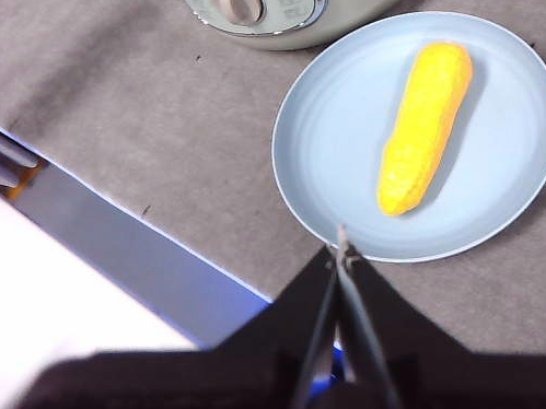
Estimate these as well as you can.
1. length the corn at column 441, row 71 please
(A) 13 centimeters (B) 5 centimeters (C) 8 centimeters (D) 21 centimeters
(A) 13 centimeters
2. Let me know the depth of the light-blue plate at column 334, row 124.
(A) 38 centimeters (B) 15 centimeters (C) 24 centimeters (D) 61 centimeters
(A) 38 centimeters
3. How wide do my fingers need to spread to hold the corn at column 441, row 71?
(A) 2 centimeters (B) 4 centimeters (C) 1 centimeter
(B) 4 centimeters
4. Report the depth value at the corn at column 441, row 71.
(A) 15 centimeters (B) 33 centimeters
(B) 33 centimeters
